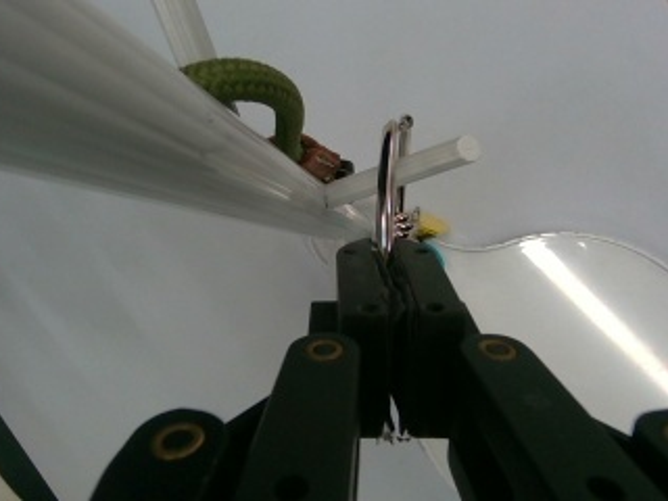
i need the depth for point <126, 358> ~31.5 cm
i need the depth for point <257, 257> ~29.5 cm
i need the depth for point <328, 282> ~28.5 cm
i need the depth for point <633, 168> ~24.9 cm
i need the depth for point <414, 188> ~27.5 cm
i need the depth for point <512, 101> ~26.3 cm
